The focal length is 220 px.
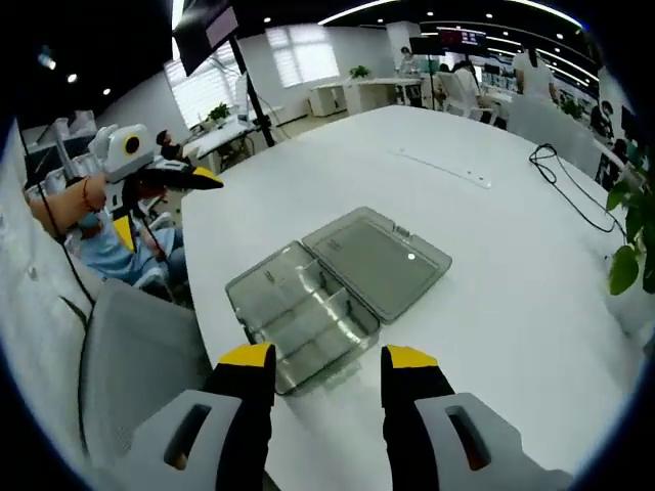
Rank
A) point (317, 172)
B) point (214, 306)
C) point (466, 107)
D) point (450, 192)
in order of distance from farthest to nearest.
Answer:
1. point (466, 107)
2. point (317, 172)
3. point (450, 192)
4. point (214, 306)

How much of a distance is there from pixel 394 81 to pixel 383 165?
3.526m

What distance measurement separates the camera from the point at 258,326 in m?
0.248

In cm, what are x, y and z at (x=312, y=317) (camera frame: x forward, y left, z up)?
(20.6, 1.5, -6.6)

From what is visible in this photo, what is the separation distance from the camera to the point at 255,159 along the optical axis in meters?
0.715

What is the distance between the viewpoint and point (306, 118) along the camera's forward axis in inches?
174.76

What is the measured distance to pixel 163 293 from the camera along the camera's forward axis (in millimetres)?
742

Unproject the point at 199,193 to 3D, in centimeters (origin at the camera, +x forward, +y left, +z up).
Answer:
(63.4, 44.4, 19.5)

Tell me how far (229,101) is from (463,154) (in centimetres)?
492.8

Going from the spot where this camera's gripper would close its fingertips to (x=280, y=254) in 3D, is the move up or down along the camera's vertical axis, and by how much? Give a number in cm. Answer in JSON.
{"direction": "up", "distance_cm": 5.7}

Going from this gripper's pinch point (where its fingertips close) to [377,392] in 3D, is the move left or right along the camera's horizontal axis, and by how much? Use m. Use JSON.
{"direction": "right", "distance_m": 0.044}

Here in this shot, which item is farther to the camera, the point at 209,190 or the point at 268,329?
the point at 209,190

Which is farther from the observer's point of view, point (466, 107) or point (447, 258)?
point (466, 107)

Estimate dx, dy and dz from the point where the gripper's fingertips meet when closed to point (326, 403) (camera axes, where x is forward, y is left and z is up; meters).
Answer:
(0.052, 0.005, -0.091)

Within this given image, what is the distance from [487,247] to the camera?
258 mm

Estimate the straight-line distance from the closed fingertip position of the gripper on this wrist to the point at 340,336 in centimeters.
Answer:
10.7

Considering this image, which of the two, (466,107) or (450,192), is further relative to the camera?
(466,107)

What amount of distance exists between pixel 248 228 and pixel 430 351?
1.230 ft

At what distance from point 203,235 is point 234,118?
3.067m

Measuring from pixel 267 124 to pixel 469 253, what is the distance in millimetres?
984

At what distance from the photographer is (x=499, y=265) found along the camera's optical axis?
0.764ft

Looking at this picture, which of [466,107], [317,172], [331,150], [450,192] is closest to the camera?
[450,192]

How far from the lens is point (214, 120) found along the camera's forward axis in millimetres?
2410

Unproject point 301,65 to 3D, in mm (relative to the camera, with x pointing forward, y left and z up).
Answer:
(3618, 616, 4253)

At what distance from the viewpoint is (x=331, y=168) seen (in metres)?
0.512

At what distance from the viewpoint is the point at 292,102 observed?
161.16 inches

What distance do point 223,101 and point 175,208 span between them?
269.3 cm
